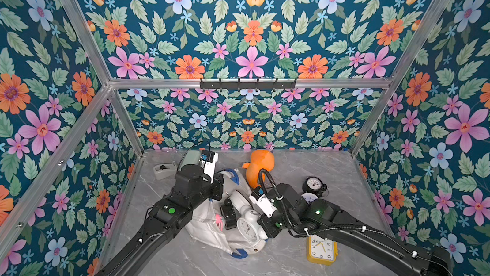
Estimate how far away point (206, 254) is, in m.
0.885
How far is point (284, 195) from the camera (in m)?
0.557
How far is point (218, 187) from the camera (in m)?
0.652
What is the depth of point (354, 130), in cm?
117.0
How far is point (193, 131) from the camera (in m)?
1.171
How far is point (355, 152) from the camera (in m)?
1.249
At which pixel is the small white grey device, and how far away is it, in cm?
(161, 172), 109.3 cm
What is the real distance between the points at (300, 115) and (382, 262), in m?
0.788
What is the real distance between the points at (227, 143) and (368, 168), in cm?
74.5
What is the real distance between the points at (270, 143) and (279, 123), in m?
0.135
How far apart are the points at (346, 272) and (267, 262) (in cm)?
29.3
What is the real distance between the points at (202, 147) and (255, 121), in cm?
33.7
